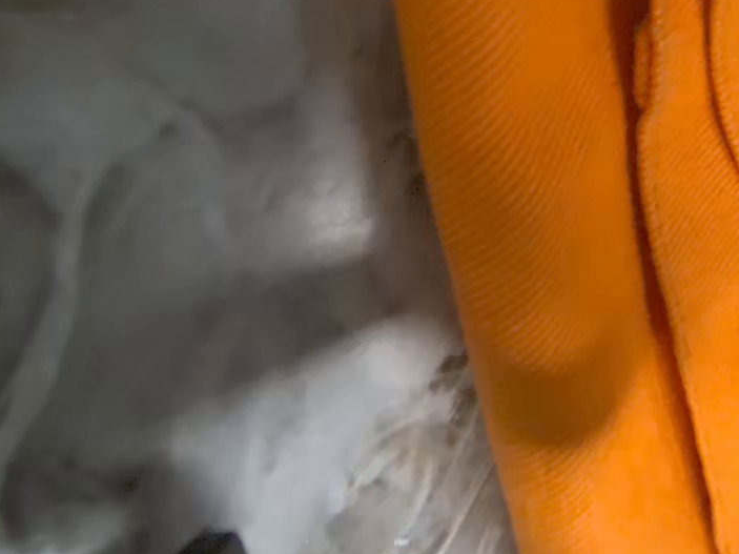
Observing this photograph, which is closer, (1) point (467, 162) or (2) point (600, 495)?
(1) point (467, 162)

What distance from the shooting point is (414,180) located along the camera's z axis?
105 millimetres

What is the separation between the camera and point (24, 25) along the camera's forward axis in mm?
80

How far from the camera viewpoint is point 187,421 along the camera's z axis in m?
0.106

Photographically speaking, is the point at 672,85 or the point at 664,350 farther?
the point at 664,350

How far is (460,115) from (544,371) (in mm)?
38

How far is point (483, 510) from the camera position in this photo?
13.8cm

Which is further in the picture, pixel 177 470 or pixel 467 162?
pixel 177 470

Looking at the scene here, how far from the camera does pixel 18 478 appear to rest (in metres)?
0.100

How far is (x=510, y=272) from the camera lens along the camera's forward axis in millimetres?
94

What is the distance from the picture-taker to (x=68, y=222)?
0.090 metres

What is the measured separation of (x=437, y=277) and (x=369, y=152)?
0.023 meters

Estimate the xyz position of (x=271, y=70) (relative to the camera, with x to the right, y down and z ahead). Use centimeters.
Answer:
(-1.1, -2.4, 9.1)

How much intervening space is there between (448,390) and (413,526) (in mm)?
24

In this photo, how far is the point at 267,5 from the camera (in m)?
0.087

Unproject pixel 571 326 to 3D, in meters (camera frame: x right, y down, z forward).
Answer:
(0.028, 0.007, 0.098)

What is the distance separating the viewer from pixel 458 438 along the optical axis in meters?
0.129

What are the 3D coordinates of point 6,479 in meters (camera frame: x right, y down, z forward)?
(-0.039, 0.020, 0.100)

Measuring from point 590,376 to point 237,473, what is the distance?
0.051 m

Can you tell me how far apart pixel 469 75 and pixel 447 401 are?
6.0cm
